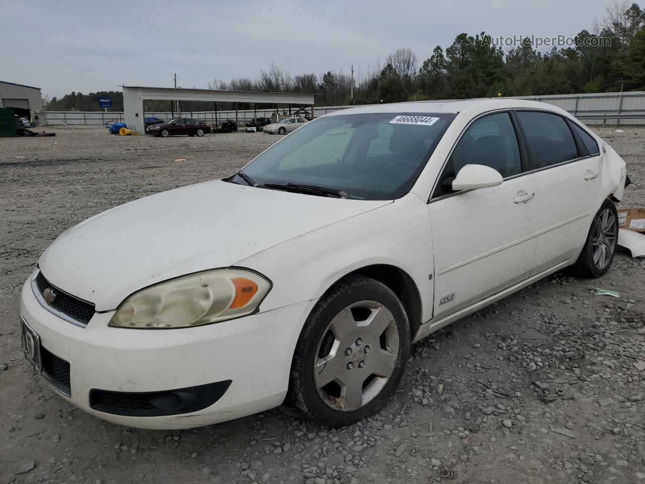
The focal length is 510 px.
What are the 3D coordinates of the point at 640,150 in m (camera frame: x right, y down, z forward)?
(9.66, -2.76, 15.59)

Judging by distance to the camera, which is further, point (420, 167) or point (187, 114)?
point (187, 114)

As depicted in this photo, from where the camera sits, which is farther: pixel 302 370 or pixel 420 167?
pixel 420 167

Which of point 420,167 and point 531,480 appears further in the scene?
point 420,167

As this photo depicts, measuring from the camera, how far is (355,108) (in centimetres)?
381

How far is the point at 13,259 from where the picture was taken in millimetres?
5164

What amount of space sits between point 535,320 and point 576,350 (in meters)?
0.46

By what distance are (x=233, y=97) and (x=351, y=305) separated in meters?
46.1

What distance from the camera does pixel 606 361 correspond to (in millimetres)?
3070

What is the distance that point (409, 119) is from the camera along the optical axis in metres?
3.23

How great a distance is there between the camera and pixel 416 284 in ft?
8.66

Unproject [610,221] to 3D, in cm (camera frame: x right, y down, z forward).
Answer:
(246, -17, 438)

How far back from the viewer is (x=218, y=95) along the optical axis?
4494cm

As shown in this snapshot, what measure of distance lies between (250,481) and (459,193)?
5.94ft

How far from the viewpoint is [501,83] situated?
65875 millimetres

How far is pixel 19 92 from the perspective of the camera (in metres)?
58.7

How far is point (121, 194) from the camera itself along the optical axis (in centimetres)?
931

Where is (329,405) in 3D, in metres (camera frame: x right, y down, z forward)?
(0.03, 0.75, 2.35)

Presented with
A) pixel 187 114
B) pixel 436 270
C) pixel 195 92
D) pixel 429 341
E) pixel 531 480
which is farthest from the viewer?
pixel 187 114

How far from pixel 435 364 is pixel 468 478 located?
0.98 metres

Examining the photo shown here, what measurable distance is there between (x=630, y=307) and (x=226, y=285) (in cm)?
328

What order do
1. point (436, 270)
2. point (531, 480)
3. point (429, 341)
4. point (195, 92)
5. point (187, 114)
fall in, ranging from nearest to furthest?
point (531, 480) < point (436, 270) < point (429, 341) < point (195, 92) < point (187, 114)

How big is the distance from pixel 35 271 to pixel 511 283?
2.84 metres
